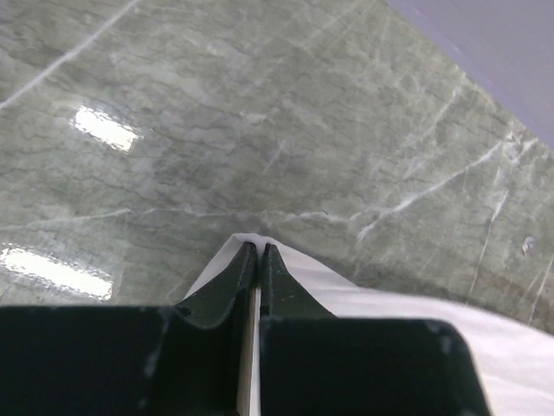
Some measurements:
Query: Where along the depth axis is the surface at (409,103), counting from the camera?
A) 0.177 m B) 0.261 m
Result: B
Query: Estimate how far from the lens the surface at (200,257) is.
A) 0.228 m B) 0.440 m C) 0.849 m
Result: A
Query: I need to know if the surface at (489,31) is closer than 0.14 m to the camera.
A) Yes B) No
Result: B
